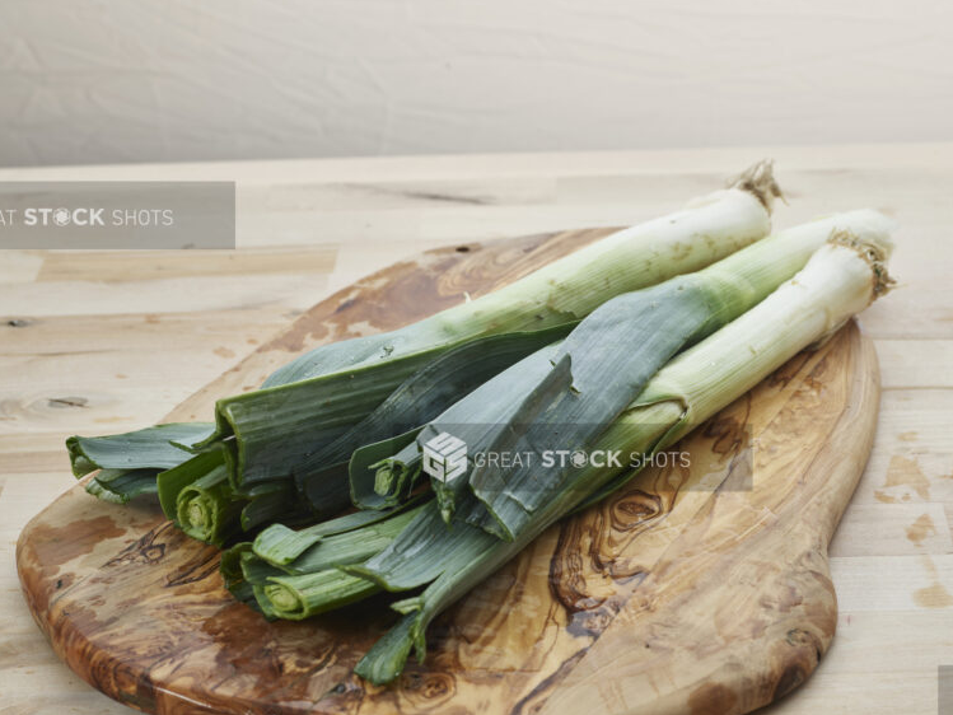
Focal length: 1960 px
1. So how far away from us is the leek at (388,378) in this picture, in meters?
The camera is 0.807 meters from the leek at (388,378).
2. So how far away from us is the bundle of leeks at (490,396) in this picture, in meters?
The camera is 0.791 meters from the bundle of leeks at (490,396).
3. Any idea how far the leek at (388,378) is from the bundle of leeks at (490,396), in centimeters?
About 4.7 centimeters apart.
